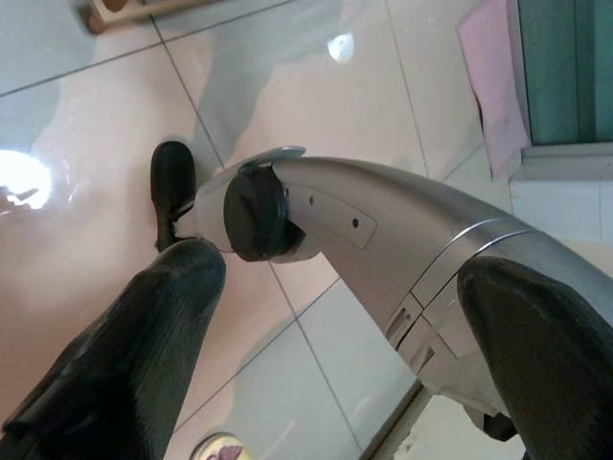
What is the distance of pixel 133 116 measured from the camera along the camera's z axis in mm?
559

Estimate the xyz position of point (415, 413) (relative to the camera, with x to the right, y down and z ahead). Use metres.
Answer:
(0.282, 0.485, 1.041)

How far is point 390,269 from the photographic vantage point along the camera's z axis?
0.662 feet

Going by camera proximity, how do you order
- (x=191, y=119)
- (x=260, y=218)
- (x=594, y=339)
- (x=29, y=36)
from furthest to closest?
(x=191, y=119) > (x=29, y=36) > (x=260, y=218) > (x=594, y=339)

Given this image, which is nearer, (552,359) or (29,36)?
(552,359)

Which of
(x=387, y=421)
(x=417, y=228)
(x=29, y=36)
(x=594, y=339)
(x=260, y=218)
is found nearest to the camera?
(x=594, y=339)

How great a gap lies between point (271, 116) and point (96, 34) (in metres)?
0.283

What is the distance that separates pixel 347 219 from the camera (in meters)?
0.232

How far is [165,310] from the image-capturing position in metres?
0.070

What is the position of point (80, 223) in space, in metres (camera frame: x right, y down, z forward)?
(-0.317, -0.012, 0.538)

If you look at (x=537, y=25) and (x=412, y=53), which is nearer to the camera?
(x=412, y=53)

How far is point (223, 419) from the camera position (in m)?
0.715

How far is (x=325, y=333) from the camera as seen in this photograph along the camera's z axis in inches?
33.33

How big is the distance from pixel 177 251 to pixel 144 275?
0.050 ft

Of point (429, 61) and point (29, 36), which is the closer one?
point (29, 36)

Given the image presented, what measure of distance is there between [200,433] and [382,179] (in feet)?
2.121

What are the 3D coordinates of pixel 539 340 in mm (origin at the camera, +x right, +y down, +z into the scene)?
(43, 20, 73)

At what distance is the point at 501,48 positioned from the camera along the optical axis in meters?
1.120

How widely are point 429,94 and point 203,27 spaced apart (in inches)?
21.97

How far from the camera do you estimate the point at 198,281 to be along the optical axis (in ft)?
0.289

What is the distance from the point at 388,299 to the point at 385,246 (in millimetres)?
28

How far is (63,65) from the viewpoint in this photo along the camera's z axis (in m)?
0.499

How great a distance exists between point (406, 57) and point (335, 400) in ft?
2.604
